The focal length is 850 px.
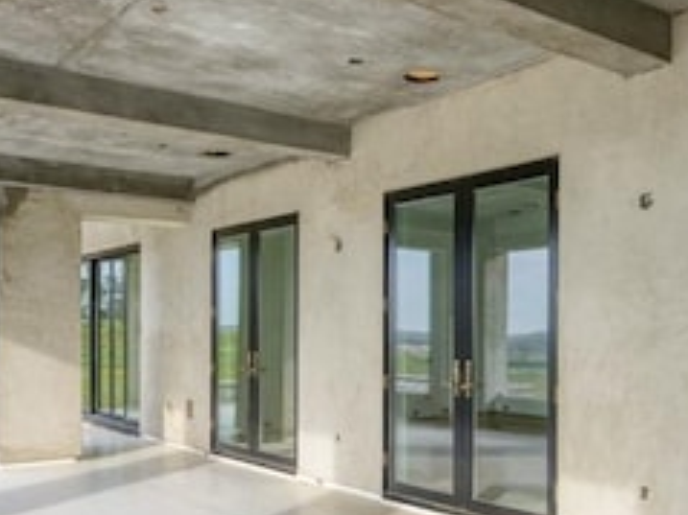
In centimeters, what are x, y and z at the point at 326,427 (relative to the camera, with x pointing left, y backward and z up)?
(14, -785, -160)

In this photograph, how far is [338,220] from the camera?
788cm

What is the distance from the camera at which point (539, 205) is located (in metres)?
5.85

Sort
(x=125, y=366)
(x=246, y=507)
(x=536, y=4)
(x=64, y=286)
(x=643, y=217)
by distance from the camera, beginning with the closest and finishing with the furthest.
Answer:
(x=536, y=4) < (x=643, y=217) < (x=246, y=507) < (x=64, y=286) < (x=125, y=366)

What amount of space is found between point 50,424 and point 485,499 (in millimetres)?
5462

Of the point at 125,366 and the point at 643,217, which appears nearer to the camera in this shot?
the point at 643,217

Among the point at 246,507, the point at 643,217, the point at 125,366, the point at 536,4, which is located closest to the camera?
the point at 536,4

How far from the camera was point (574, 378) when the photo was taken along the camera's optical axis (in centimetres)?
537

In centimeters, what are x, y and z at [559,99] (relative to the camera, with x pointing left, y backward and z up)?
(-146, -569, 104)

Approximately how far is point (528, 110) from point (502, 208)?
71 centimetres

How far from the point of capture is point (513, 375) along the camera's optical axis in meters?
5.93

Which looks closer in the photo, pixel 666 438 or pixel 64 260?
pixel 666 438

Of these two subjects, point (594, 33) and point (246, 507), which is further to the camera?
point (246, 507)

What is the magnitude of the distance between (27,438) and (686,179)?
7468mm

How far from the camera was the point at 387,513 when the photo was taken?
6574 millimetres

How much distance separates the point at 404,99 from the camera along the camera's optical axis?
6789mm

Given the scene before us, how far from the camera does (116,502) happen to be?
7190 mm

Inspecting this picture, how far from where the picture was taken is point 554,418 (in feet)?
18.1

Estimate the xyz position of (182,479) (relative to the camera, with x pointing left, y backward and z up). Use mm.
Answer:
(1545, -8332, -2191)

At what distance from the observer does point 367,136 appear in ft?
24.7

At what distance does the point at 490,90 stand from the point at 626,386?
2.43 meters

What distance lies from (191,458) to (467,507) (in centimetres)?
444

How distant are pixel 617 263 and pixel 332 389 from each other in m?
3.41
